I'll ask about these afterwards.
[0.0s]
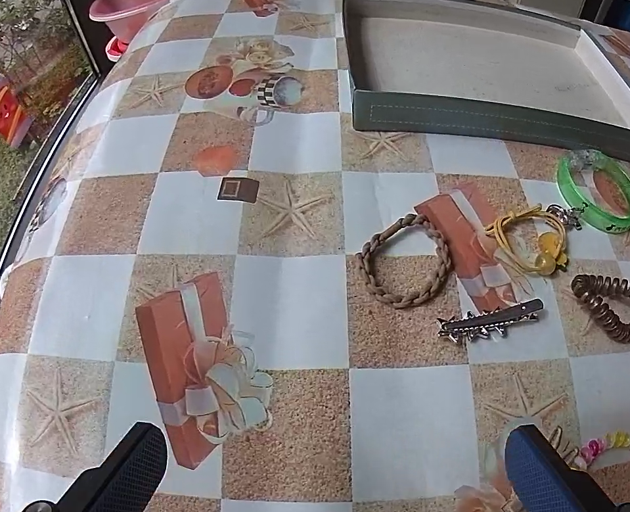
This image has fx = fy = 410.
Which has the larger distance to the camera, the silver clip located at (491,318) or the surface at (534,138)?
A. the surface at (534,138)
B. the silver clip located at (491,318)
A.
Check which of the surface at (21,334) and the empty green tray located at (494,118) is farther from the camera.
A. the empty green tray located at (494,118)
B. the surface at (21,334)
A.
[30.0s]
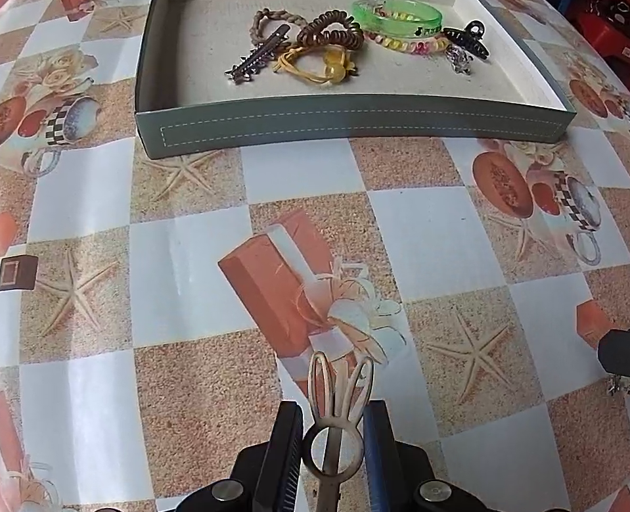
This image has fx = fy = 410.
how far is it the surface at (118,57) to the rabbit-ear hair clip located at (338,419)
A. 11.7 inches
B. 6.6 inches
A.
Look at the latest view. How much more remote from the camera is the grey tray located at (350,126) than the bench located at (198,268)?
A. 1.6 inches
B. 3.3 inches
A.
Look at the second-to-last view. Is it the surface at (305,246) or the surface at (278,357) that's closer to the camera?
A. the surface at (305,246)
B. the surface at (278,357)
B.
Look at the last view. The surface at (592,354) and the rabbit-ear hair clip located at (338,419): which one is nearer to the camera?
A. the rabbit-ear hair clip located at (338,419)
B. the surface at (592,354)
A.
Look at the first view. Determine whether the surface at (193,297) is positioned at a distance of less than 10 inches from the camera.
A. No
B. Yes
B.
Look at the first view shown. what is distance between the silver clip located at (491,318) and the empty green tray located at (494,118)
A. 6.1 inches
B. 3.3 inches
A.
